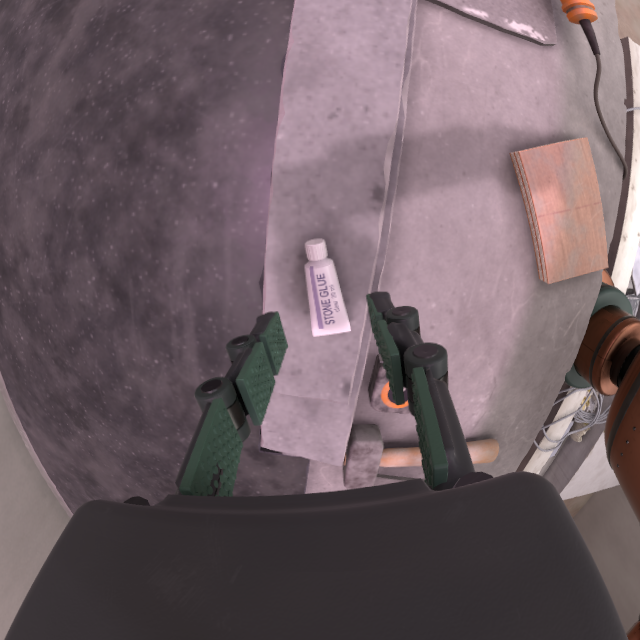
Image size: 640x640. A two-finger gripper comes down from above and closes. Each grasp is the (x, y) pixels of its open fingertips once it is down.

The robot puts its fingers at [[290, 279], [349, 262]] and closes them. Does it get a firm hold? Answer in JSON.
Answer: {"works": true}

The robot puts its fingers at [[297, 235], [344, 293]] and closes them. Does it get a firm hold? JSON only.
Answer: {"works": false, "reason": "finger_hits_object"}

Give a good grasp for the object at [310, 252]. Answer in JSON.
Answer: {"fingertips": [[295, 287], [353, 283]]}

